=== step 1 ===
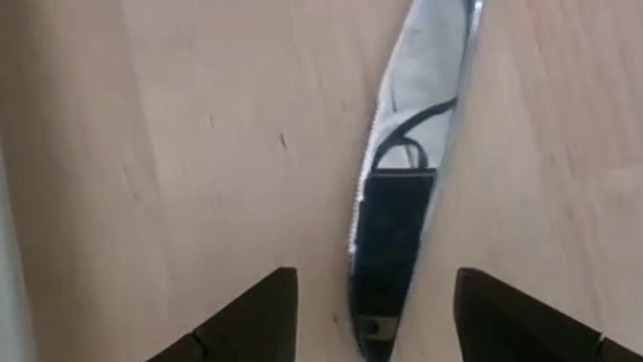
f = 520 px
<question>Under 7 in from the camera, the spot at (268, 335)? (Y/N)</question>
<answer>Y</answer>
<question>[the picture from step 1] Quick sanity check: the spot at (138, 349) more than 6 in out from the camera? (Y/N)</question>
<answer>N</answer>
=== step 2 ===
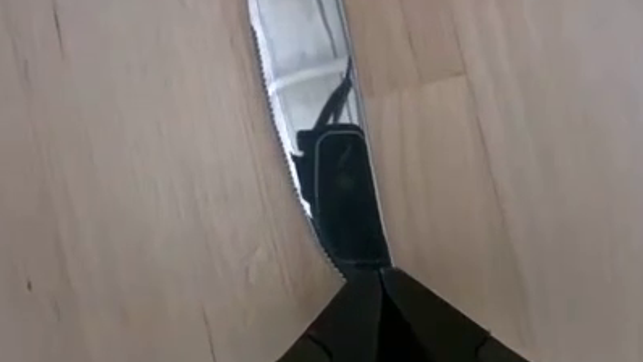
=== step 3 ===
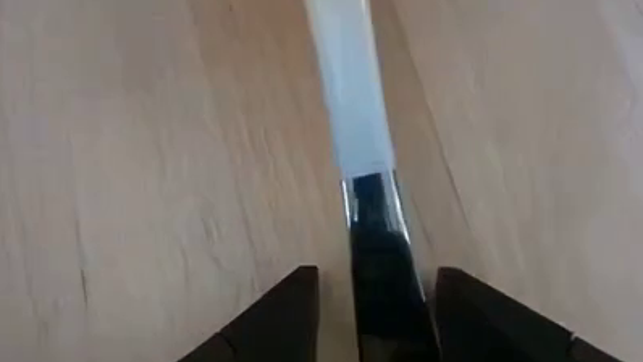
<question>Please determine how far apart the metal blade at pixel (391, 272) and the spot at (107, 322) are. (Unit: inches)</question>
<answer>2.3</answer>
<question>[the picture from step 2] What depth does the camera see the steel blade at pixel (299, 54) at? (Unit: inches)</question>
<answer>4.0</answer>
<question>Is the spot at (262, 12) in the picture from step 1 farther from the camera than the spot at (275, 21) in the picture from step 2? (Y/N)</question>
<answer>Y</answer>
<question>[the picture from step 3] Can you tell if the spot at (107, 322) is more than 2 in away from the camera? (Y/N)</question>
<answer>Y</answer>
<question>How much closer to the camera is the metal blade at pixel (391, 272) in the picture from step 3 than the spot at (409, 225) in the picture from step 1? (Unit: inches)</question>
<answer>0.9</answer>
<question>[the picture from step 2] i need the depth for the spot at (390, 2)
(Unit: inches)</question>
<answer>3.9</answer>
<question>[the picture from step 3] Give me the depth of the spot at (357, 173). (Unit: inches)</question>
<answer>4.3</answer>
